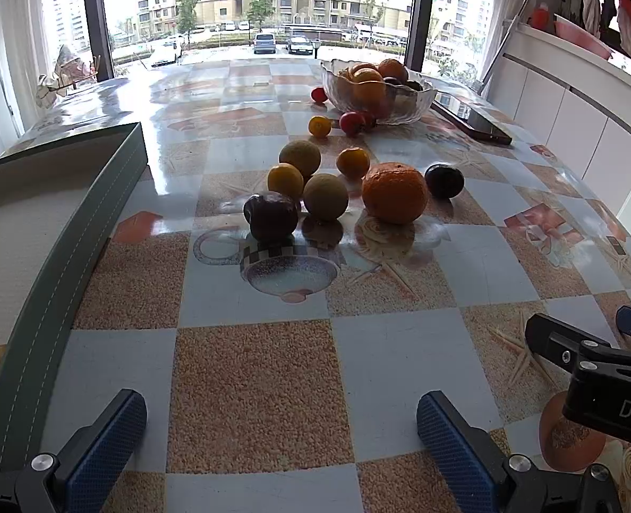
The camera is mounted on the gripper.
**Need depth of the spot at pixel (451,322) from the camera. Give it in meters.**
0.143 meters.

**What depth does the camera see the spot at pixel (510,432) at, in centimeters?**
The depth is 10.4 centimeters.

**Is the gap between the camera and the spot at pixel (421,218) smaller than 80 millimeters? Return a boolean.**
False

